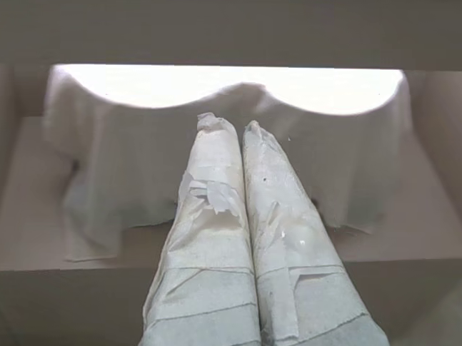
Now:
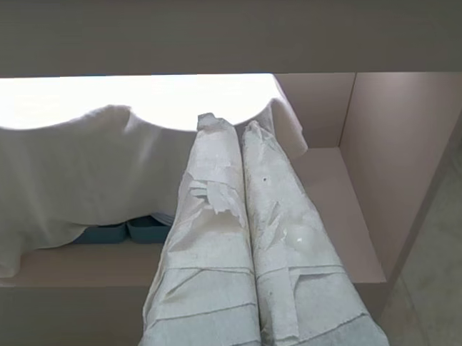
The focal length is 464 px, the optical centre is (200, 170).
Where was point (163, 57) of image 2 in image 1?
[384, 53]
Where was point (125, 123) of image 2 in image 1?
[257, 103]
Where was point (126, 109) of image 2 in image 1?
[259, 87]
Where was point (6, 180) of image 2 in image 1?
[122, 159]
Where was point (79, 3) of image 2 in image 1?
out of view
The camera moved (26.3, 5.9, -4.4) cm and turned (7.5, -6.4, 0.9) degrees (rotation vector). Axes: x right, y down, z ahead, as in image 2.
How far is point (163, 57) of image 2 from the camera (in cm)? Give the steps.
In image 1: (384, 53)
Lens distortion: small
Without the rotation = (384, 53) rotated by (-7.5, 6.4, -0.9) degrees = (440, 108)
Parallax in x = 440 - 163 = 277 px
Pixels from centre = 440 - 200 = 240 px
Depth = (focal length * move right - pixels from centre * move ahead) / parallax = (464 * 26.3 - 240 * (-4.4)) / 277 = (12203.2 - (-1056)) / 277 = 13259.2 / 277 = 47.9 cm
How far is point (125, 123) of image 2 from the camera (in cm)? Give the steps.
In image 1: (257, 103)
Lens distortion: small
Without the rotation = (257, 103) rotated by (-7.5, 6.4, -0.9) degrees = (309, 162)
Parallax in x = 309 - 125 = 184 px
Pixels from centre = 309 - 200 = 109 px
Depth = (focal length * move right - pixels from centre * move ahead) / parallax = (464 * 26.3 - 109 * (-4.4)) / 184 = (12203.2 - (-479.6)) / 184 = 12682.8 / 184 = 68.9 cm
